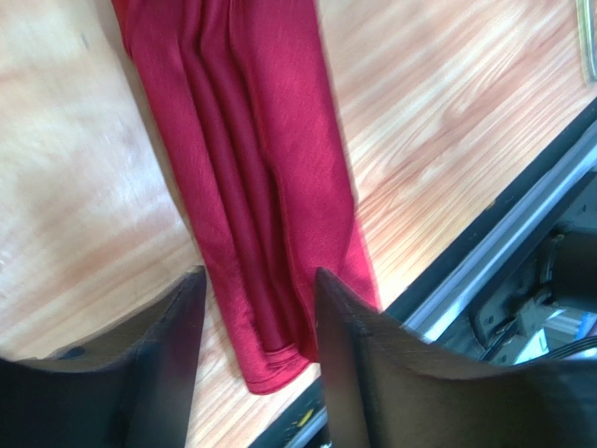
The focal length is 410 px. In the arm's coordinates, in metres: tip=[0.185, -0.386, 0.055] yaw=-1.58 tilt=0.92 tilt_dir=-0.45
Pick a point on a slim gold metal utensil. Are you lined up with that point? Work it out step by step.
Slim gold metal utensil: at (588, 38)
Spot straight below the gripper: (223, 265)
Error right in the image ≈ 0.323 m
Error up in the image ≈ 0.163 m
Image right, in the arm's axes = (cos(yaw), sin(yaw)) = (cos(-1.58), sin(-1.58)) = (-0.009, -1.000)
Image up, in the arm's axes = (-sin(yaw), cos(yaw)) = (1.000, -0.009)
Move = error right * image right + error up * image up = 0.323 * (-0.009, -1.000) + 0.163 * (1.000, -0.009) = (0.160, -0.324) m
Goal = tip + move = (0.185, -0.386) + (0.160, -0.324) = (0.345, -0.710) m
Length of the move = sqrt(0.160^2 + (-0.324)^2) = 0.361 m
Lined up (within 0.02 m)? 0.361 >= 0.02, so no
